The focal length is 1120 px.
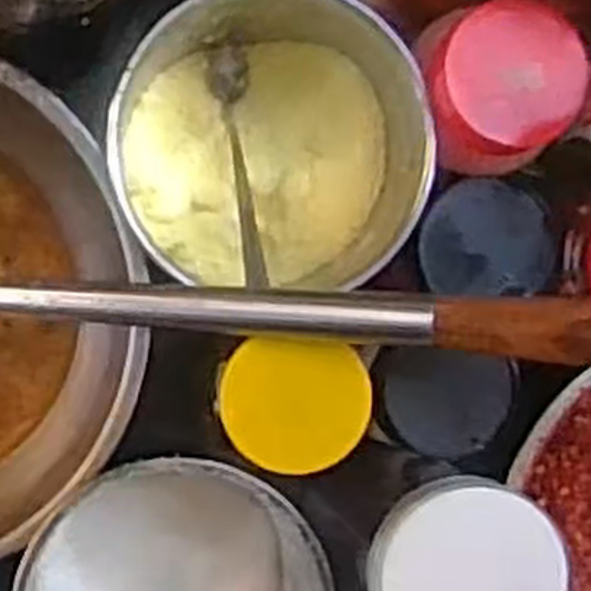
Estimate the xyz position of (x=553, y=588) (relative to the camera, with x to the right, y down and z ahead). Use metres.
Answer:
(0.112, 0.128, 0.500)

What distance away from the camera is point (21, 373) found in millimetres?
620

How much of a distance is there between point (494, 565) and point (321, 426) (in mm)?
99

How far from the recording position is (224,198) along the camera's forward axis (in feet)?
2.01

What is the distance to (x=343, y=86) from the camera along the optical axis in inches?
23.98

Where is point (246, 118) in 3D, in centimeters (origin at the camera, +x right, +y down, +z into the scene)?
(-2.8, -9.8, 63.2)

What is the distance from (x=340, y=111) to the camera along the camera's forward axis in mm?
612

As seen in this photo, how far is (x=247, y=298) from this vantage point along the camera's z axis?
0.52m

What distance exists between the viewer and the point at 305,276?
0.61 m

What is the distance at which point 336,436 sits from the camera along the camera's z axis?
0.53 m

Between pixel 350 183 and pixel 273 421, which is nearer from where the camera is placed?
pixel 273 421

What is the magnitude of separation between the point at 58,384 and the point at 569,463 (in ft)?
0.96

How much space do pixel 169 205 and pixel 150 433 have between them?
0.13 m

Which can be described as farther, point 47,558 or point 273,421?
point 47,558

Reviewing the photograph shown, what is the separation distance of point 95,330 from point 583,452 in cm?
28.6

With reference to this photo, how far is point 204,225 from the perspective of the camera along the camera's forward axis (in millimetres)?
614

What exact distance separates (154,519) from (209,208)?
175mm

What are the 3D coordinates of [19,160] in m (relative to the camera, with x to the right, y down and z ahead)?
(-0.152, -0.074, 0.609)

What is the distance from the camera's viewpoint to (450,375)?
0.59m

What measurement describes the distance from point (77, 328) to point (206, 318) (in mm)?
122
